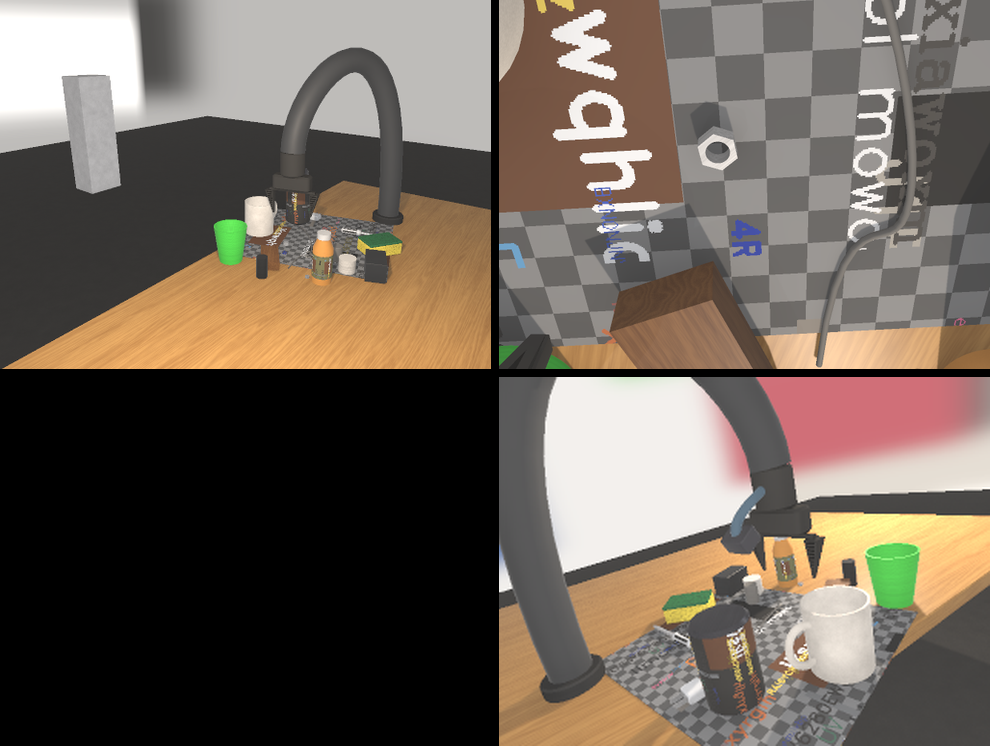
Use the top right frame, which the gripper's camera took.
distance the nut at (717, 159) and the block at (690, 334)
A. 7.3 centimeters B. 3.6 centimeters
A
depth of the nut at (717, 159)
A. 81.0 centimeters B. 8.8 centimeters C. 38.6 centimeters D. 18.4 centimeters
D
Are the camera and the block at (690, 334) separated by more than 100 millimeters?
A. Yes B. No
A
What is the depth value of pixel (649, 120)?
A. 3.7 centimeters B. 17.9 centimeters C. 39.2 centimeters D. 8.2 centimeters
B
